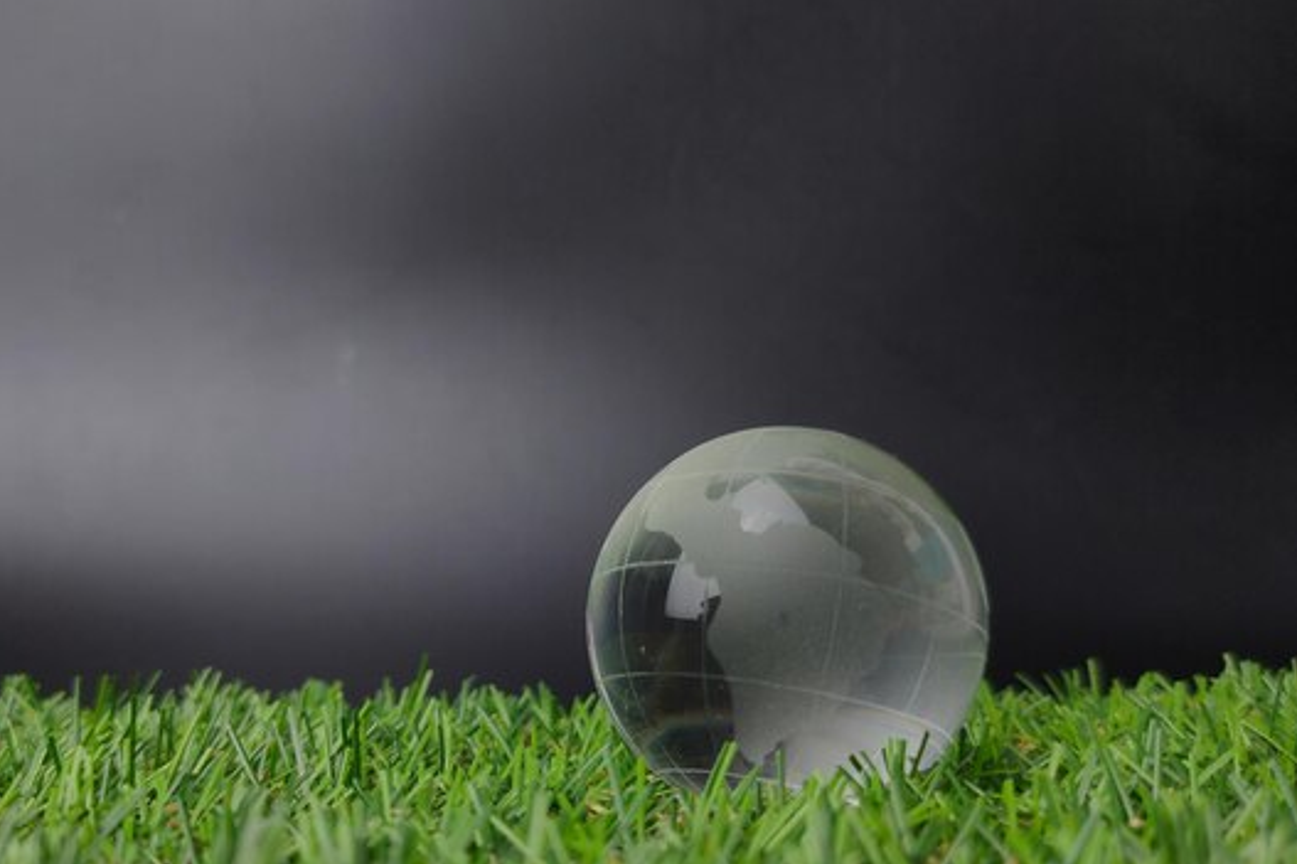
Question: Planning a pinch grasp on the crystal ball at (786, 609): how wide is it?
(1) 3.2 cm (2) 6.0 cm (3) 1.7 cm (4) 11.4 cm
Answer: (2)

